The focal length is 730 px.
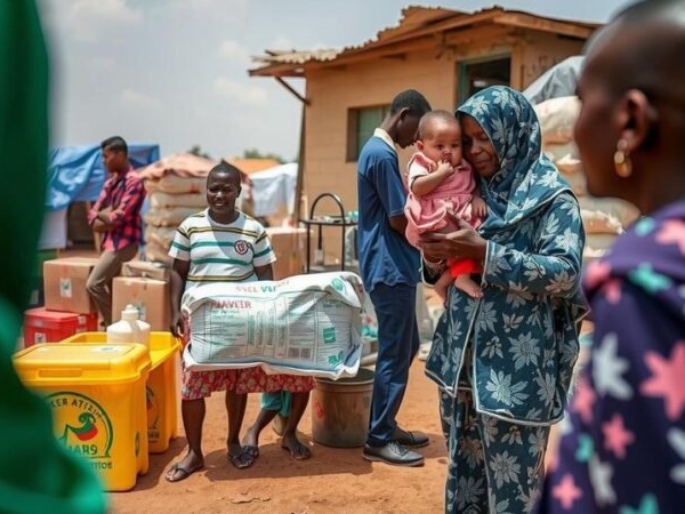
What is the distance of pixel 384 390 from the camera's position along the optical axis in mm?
4073

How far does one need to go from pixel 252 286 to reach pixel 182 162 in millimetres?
8385

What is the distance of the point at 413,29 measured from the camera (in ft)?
31.1

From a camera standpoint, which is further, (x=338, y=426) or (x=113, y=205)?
(x=113, y=205)

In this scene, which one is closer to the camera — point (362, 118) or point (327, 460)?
point (327, 460)

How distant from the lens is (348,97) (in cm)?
1171

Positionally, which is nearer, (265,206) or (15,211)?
(15,211)

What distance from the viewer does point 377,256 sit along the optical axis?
399 cm

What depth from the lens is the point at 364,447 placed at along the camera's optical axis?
426 centimetres

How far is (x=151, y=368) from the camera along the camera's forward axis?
3888 mm

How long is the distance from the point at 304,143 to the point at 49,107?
12.3m

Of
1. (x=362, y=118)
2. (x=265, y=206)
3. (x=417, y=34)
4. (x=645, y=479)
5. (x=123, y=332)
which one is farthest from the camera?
(x=265, y=206)

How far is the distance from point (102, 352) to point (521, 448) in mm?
2153

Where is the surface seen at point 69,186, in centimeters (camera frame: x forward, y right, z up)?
(1481, -563, 145)

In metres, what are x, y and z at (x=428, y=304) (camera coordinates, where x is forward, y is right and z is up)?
(8.01, 0.94, -0.52)

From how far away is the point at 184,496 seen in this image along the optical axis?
145 inches

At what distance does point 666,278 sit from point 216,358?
9.87 ft

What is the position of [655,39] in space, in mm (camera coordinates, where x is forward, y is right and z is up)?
(965, 408, 284)

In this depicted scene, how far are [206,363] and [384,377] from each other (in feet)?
3.37

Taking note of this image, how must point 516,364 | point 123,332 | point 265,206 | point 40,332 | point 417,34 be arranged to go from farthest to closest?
point 265,206 > point 417,34 > point 40,332 > point 123,332 > point 516,364

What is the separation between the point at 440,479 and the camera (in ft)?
12.9

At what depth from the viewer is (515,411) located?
2.38 m

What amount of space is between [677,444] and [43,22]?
2.60 ft
